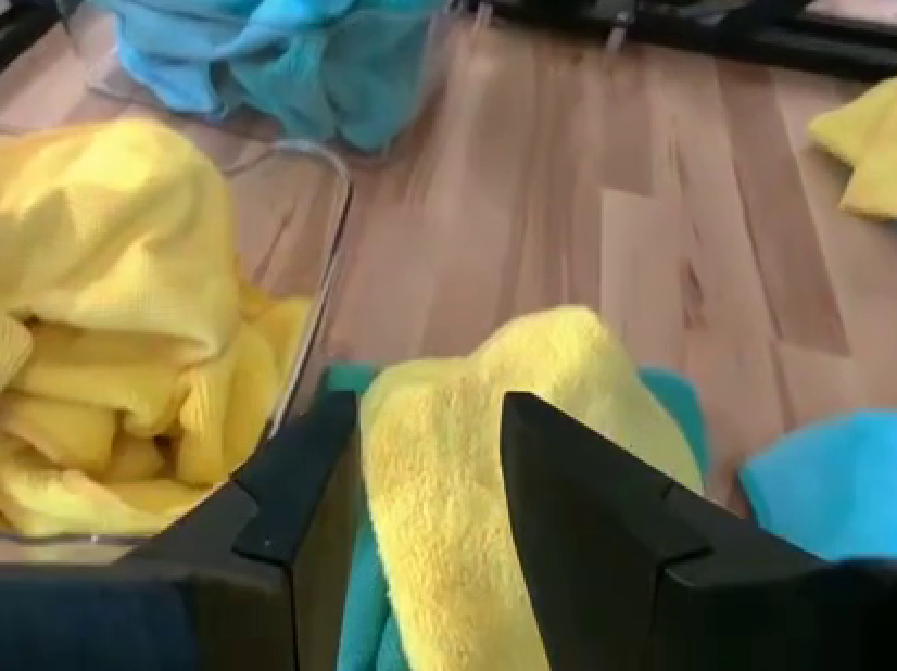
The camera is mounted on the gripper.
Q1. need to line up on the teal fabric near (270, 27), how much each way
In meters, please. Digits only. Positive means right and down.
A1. -0.070, -0.069

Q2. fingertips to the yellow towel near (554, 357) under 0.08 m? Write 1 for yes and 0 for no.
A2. 0

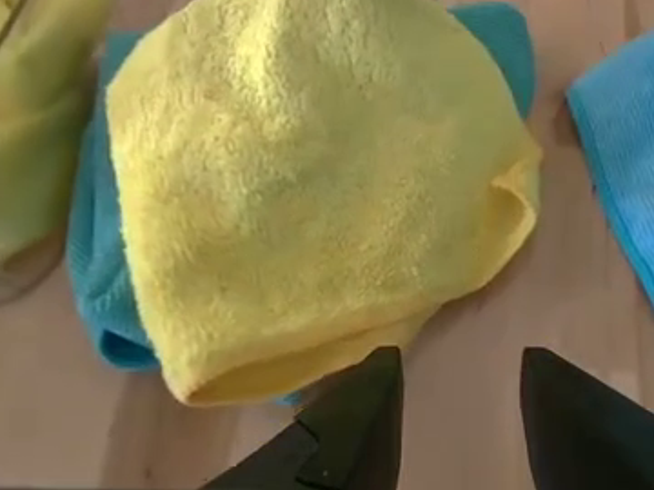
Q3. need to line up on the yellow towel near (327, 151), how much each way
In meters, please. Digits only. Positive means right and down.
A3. -0.038, -0.029

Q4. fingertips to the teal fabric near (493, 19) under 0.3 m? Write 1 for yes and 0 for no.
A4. 1

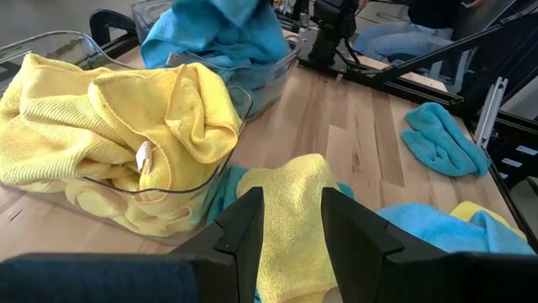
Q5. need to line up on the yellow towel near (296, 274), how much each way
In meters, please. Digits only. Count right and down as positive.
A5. 0.012, 0.132

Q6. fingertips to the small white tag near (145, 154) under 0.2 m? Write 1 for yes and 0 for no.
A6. 1

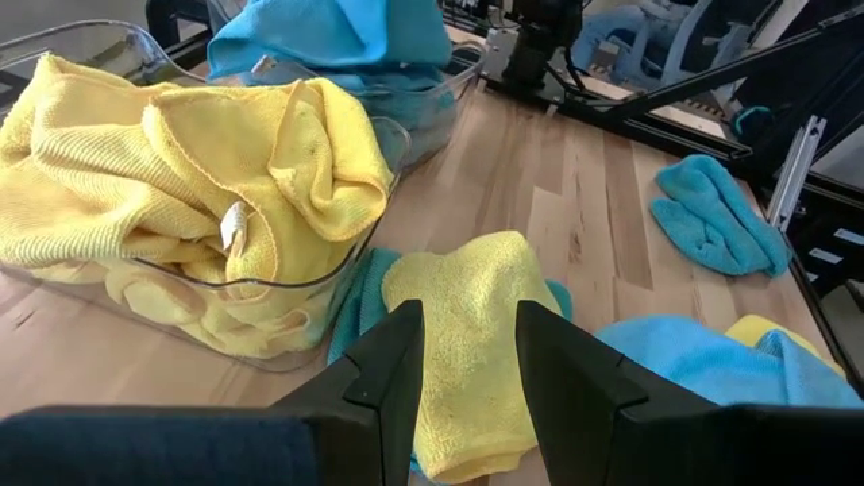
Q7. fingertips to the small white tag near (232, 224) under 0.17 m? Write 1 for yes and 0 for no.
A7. 1

